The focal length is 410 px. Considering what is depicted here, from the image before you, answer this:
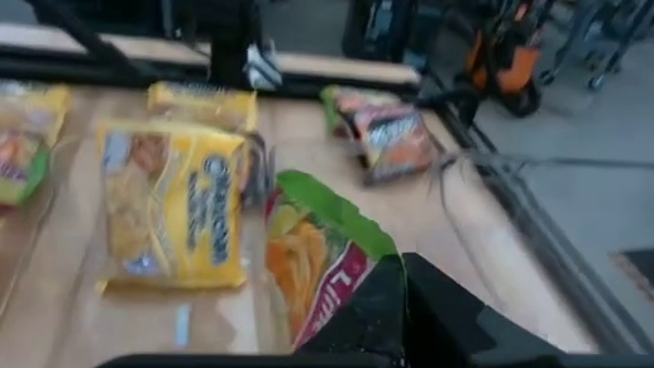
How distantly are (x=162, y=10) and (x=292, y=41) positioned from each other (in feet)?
2.998

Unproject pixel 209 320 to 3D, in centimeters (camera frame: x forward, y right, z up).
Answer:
(35.7, -10.1, -11.9)

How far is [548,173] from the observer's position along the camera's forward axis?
226.3 cm

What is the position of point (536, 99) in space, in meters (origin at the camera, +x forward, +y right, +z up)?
(2.925, 1.564, 0.632)

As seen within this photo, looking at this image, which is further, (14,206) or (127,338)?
(14,206)

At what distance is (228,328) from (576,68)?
4.420 meters

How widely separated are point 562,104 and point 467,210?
10.223 feet

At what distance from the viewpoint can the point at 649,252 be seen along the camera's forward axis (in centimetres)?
182.6

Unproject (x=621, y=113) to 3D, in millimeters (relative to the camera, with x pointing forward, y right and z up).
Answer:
(3151, 2415, 583)

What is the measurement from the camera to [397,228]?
487mm

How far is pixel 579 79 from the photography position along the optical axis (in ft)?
11.819

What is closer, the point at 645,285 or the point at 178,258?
the point at 178,258

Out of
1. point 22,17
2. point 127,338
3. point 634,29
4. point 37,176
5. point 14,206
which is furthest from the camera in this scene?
point 634,29

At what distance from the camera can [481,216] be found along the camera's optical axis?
0.528 meters

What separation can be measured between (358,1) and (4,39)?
2577 mm

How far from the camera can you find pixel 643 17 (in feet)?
10.861

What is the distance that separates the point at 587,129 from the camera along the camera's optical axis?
2.816m

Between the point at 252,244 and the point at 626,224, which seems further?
the point at 626,224

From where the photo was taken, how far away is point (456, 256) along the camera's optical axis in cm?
46.4

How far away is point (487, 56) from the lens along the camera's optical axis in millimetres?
2657

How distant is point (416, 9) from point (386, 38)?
27.0 centimetres

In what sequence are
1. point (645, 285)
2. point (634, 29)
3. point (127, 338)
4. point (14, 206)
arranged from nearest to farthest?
point (127, 338) → point (14, 206) → point (645, 285) → point (634, 29)

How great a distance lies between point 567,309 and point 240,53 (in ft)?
1.816
